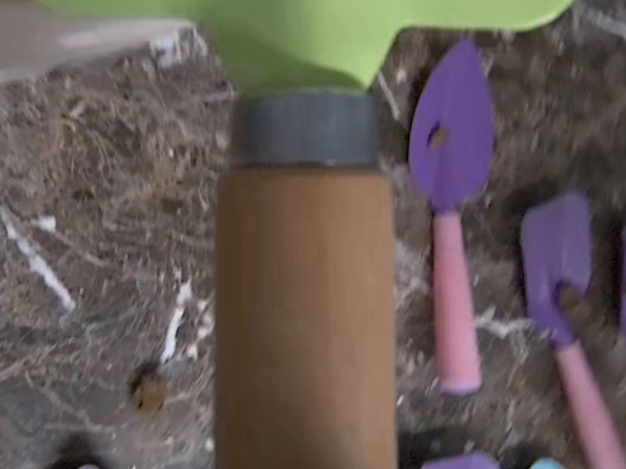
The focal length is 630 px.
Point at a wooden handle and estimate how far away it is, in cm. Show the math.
Position in the image: (302, 314)
Endpoints: (215, 452), (396, 452)
Span in the image = 396 - 215 = 181 px
Physical span ≈ 2.0 cm
Distance from the camera = focal length · physical span / span in the image = 630 · 2.0 / 181 = 7.0 cm
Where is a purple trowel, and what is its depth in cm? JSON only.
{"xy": [451, 121], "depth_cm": 42.5}
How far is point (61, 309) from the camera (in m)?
0.307
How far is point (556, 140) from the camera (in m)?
0.483
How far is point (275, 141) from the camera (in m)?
0.072
